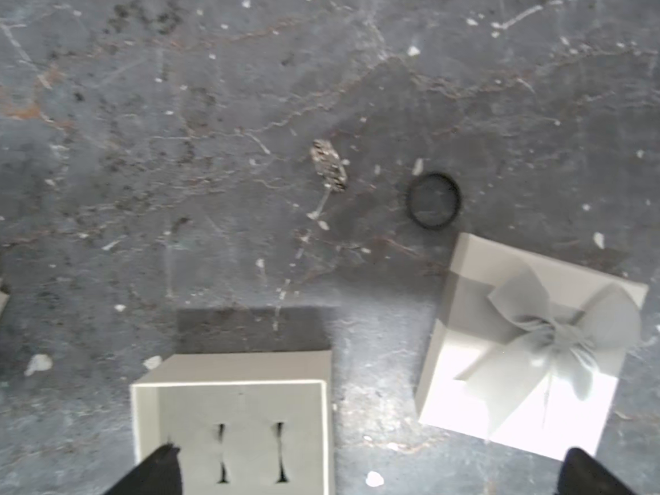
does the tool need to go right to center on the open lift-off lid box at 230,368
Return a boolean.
false
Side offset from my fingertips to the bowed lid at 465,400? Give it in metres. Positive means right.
0.035
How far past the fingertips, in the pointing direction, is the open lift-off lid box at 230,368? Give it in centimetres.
6.3
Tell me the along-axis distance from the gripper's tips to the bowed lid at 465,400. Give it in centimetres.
5.0
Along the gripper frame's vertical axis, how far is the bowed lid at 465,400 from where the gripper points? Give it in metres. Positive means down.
0.034
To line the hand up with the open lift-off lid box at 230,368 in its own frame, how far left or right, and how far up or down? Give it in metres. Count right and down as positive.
(-0.064, 0.031)
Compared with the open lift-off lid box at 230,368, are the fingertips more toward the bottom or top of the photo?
bottom
